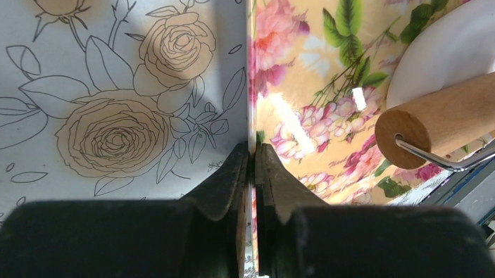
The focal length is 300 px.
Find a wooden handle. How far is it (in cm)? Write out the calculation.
Pixel: (440, 121)
Endpoints: (444, 88), (469, 142)
Size in the image = sqrt((469 - 444)^2 + (142 - 88)^2) = 60 px
Actual size: about 3.0 cm
Distance = focal length * actual size / size in the image = 300 * 3.0 / 60 = 15.0 cm
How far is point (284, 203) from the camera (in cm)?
7.5
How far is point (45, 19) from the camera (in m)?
0.082
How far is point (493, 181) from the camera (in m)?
0.505
